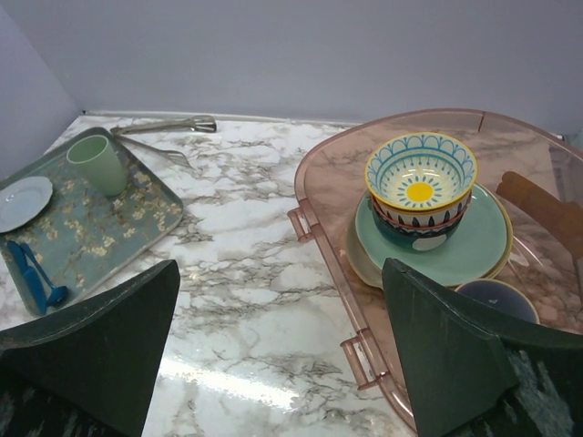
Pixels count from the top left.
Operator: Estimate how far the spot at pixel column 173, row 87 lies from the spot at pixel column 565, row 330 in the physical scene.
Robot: 87.1 centimeters
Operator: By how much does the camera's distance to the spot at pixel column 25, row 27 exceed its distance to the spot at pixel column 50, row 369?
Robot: 74.9 centimeters
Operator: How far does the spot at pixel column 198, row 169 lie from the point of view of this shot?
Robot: 74.8 centimeters
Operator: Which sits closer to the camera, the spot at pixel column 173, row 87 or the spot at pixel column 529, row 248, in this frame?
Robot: the spot at pixel column 529, row 248
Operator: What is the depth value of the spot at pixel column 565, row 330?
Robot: 45.1 centimeters
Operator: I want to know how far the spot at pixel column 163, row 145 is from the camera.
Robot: 81.9 centimeters
